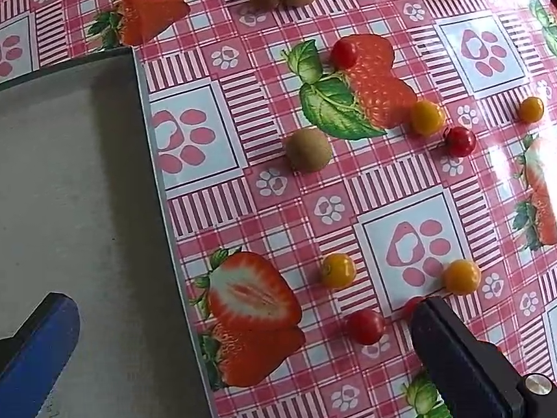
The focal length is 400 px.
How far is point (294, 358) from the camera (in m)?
0.236
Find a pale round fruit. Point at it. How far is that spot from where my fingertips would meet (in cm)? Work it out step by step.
Where the fingertips would meet: pixel (242, 285), depth: about 13.1 cm
Pale round fruit: pixel (309, 150), depth: about 24.6 cm
Forward = object depth - fingertip depth = 24.6 - 13.1 = 11.5 cm
Right of the fingertips: about 4.1 cm
Down from the fingertips: about -5.4 cm
Total distance = sqrt(forward^2 + right^2 + down^2) = sqrt(11.5^2 + 4.1^2 + (-5.4)^2) = 13.3 cm
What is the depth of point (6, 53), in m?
0.280
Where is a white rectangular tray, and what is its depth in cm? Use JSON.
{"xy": [31, 187], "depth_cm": 25.3}
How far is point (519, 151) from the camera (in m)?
0.261
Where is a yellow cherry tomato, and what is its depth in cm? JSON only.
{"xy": [337, 267], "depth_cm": 23.1}
